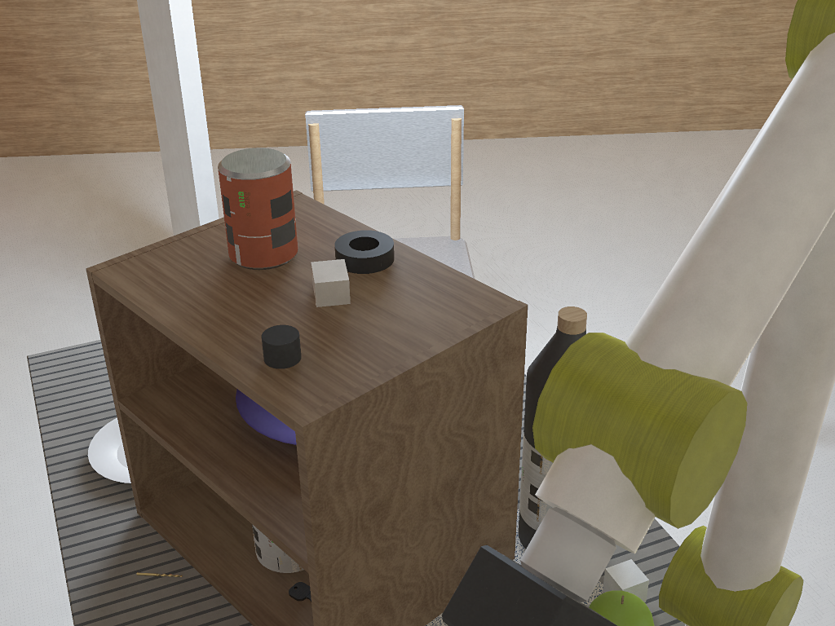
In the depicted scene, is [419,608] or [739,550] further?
[419,608]

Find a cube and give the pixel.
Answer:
[626, 579]

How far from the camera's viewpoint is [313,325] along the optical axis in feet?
3.206

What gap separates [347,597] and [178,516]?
1.115 feet

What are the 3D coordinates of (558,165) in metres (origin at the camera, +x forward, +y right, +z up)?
(4.475, 0.621, 0.650)

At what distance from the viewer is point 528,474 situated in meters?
1.142

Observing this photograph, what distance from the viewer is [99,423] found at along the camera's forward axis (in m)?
1.416

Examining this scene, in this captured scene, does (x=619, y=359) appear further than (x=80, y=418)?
No

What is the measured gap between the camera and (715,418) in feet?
1.947

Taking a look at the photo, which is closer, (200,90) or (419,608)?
(419,608)

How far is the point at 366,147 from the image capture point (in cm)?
274.4

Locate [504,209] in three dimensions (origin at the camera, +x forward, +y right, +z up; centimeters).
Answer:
(410.9, 35.0, 41.9)

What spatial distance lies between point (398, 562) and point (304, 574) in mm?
179

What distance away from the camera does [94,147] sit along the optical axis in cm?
463.0

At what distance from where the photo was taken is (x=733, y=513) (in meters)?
0.884

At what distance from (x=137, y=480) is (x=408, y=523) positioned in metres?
0.394

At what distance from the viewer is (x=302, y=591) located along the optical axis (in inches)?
44.41

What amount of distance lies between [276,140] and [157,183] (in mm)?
607
